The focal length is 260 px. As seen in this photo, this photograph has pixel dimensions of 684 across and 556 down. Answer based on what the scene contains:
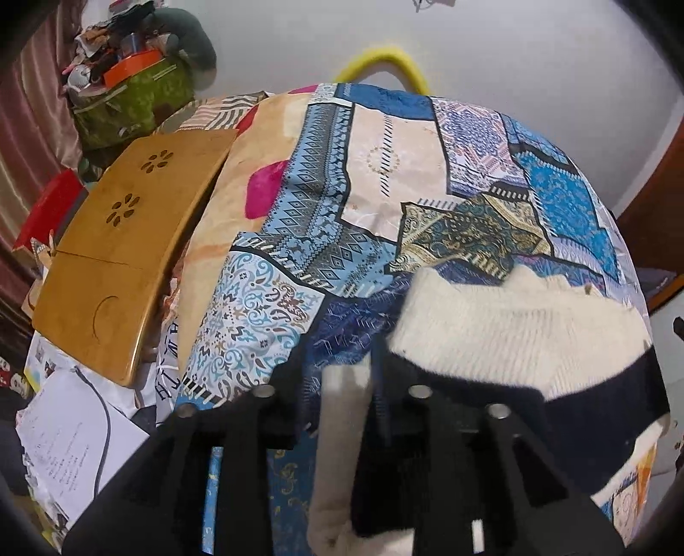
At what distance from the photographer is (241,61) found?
0.90 m

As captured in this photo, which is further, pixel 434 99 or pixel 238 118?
pixel 238 118

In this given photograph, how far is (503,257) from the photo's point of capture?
0.898ft

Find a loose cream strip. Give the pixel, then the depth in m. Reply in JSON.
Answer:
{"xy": [342, 427], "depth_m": 0.156}

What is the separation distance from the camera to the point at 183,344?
0.22m

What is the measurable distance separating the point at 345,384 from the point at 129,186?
20.60 inches

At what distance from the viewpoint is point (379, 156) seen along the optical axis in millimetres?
397

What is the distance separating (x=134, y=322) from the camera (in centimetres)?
25.6

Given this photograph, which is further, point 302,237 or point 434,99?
point 434,99

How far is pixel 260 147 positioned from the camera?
379 mm

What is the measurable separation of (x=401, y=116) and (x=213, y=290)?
45.8 cm

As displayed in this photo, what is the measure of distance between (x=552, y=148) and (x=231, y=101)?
858 mm

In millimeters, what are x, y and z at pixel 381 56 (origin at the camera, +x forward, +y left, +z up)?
(868, -176, 987)

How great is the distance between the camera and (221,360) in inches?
7.34

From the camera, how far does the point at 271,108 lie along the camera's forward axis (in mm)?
421

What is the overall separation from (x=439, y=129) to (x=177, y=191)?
1.607 ft

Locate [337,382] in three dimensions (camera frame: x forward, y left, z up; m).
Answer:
(0.176, 0.004, -0.076)
